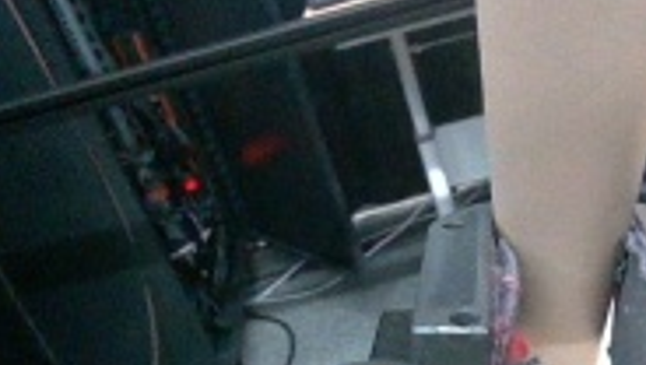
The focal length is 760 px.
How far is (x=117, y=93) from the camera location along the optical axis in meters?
1.088

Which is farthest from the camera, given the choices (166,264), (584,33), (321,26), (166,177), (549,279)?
(166,177)

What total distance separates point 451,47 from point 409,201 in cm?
56.4

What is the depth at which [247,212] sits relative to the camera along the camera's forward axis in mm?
2119

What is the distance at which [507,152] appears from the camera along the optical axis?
0.084 meters

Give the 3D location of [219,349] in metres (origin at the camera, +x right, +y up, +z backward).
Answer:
(-0.209, -0.351, -1.654)

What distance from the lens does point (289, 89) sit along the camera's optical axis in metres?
1.671

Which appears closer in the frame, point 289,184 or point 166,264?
point 166,264

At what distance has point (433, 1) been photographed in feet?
3.285

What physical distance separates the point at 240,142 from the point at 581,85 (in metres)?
1.882

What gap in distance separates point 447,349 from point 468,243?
0.020 m

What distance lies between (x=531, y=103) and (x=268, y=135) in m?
1.767

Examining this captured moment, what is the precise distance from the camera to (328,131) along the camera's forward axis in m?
2.056

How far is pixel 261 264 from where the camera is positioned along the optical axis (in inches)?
83.91

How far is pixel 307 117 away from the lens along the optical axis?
1.677m

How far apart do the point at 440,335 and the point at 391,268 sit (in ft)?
6.005

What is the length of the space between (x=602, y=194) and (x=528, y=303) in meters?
0.020

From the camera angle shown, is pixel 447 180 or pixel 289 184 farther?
pixel 289 184

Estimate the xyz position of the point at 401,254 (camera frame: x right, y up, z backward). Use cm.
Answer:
(20.3, -18.3, -193.7)

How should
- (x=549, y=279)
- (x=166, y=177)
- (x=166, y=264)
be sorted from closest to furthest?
(x=549, y=279) < (x=166, y=264) < (x=166, y=177)

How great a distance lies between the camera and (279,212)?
198.9 centimetres

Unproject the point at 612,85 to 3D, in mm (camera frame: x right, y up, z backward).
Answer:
(29, 10, -75)

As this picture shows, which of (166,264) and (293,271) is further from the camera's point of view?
(293,271)
